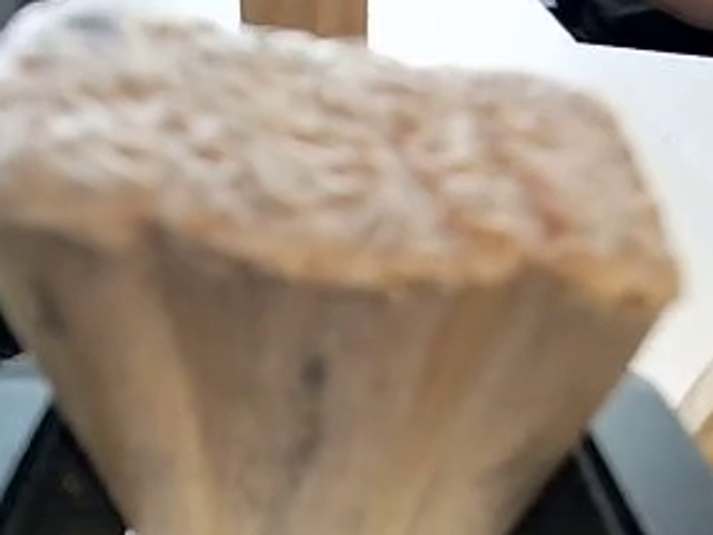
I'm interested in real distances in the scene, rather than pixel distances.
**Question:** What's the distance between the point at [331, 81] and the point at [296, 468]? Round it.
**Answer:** 3 cm

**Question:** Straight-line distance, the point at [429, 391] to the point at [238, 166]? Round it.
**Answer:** 2 cm

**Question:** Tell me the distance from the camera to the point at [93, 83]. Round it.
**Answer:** 6 cm

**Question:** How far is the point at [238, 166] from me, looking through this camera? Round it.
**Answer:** 6 cm

